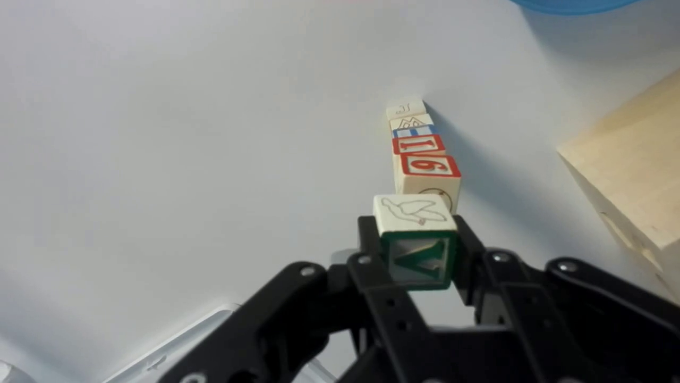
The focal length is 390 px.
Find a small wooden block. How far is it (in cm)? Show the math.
Position in the image: (414, 121)
Endpoints: (390, 125), (431, 118)
Size in the image = √((431 - 390)² + (125 - 118)²) = 42 px
Actual size ≈ 3.1 cm
Depth = focal length · actual size / size in the image = 390 · 3.1 / 42 = 28.8 cm
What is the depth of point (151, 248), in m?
0.424
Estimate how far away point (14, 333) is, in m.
0.510
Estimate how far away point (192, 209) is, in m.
0.395
